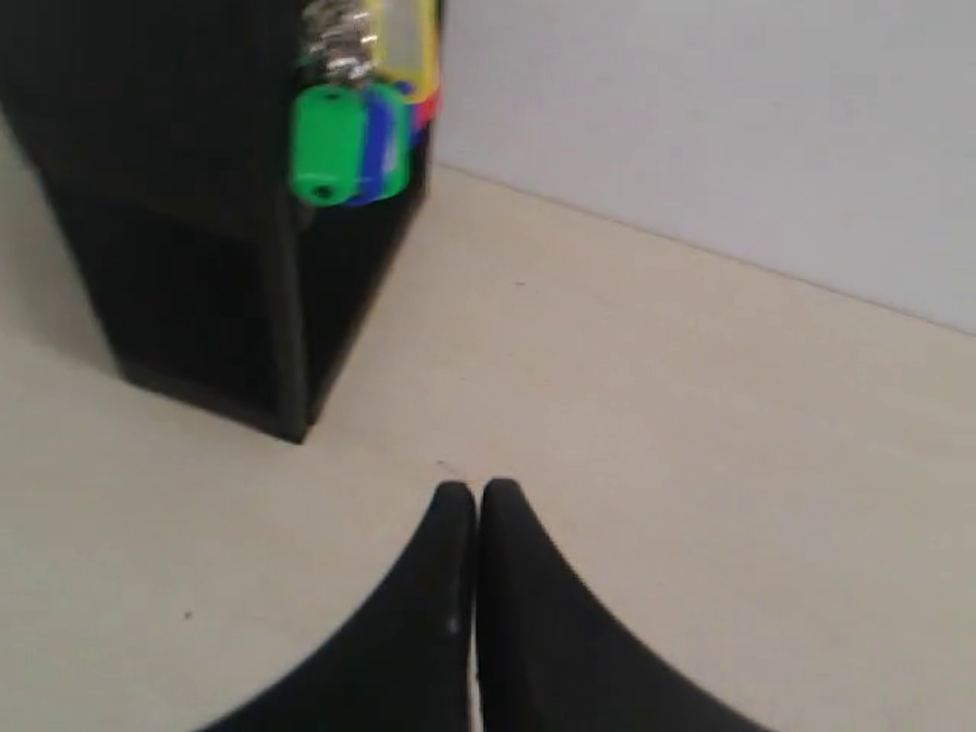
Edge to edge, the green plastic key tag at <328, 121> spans 2.4cm.
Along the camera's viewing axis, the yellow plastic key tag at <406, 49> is 26.0cm out.
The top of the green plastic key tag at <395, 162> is 22.1cm above the tabletop.
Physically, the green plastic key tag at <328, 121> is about 4.2cm in length.
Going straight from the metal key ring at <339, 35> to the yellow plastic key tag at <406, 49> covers 2.5cm.
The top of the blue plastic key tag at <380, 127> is 22.1cm above the tabletop.
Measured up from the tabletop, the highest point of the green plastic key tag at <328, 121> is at 22.0cm.
